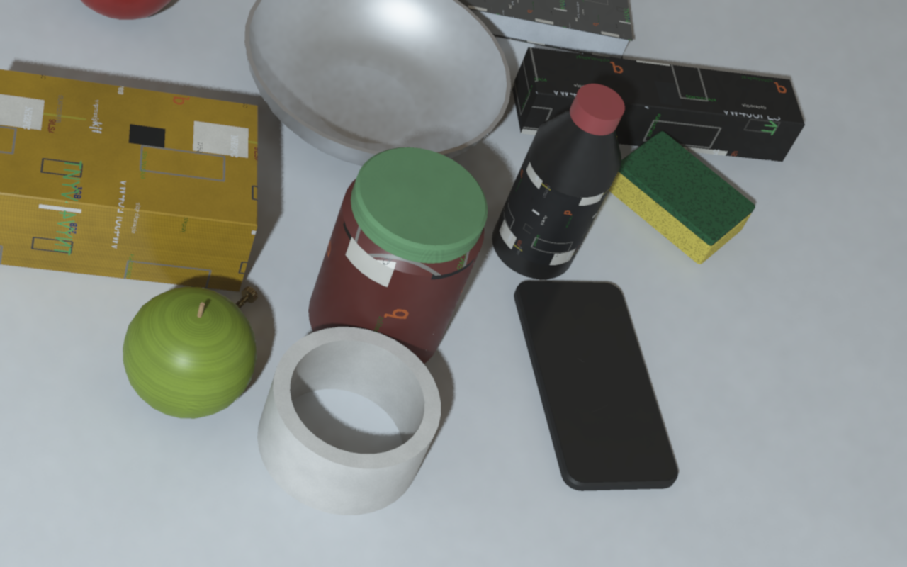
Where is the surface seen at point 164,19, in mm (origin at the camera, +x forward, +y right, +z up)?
(1142, -196, 179)

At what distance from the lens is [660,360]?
3.506ft

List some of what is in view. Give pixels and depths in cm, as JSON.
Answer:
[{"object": "jar", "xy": [401, 249], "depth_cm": 91.3}, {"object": "phone", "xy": [594, 387], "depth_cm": 102.9}]

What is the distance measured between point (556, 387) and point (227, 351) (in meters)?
0.22

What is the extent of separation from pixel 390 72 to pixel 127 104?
0.23 metres

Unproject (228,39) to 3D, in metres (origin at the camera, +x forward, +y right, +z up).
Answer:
(1.146, -0.153, 0.166)

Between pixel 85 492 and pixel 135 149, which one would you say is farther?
pixel 135 149

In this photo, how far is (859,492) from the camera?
1.04 meters

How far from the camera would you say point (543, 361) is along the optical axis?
1031mm

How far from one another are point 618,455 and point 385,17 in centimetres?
36.4

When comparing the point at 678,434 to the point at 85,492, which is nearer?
the point at 85,492

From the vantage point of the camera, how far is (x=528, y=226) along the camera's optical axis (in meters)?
1.05

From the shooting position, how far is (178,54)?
44.27 inches

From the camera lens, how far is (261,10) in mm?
1110

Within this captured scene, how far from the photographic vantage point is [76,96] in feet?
3.25

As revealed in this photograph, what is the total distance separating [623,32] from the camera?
4.037 feet

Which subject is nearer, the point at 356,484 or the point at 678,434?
the point at 356,484

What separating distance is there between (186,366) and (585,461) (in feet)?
0.81
